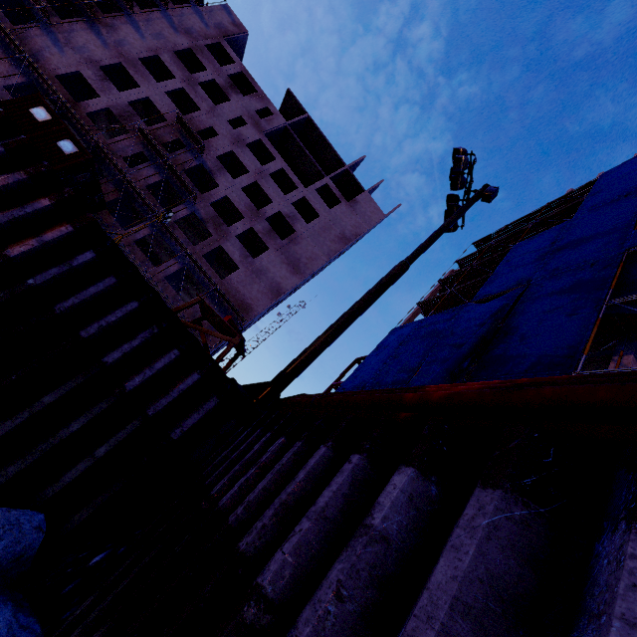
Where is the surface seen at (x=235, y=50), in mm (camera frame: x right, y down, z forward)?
(-10454, -33740, 40062)

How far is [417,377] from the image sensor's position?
15.7 metres

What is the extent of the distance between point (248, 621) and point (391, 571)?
82 cm

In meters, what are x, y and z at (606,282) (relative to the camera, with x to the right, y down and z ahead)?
(11.51, -1.45, 12.72)

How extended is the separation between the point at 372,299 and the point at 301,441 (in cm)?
550

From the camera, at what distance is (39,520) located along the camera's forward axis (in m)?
3.66

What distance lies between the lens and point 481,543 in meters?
1.12

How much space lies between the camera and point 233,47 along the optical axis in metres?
39.4

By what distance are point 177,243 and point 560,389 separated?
103 ft

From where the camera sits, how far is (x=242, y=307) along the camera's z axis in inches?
1199

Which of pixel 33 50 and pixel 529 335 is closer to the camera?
pixel 529 335

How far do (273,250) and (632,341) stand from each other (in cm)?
2823

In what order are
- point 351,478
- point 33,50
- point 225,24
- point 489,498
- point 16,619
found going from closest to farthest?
point 489,498 < point 351,478 < point 16,619 < point 33,50 < point 225,24

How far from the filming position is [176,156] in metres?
31.3

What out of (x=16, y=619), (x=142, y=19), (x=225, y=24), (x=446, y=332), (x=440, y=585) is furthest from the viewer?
(x=225, y=24)

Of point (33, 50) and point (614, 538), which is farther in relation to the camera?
point (33, 50)

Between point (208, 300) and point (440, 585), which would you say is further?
point (208, 300)

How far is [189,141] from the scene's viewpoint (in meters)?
32.2

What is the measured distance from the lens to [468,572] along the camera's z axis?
1073 millimetres

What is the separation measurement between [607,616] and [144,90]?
140ft

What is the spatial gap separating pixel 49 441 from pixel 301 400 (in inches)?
133

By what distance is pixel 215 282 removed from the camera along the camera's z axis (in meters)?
29.9

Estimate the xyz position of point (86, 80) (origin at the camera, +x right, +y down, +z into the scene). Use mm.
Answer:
(-21514, -22067, 29484)
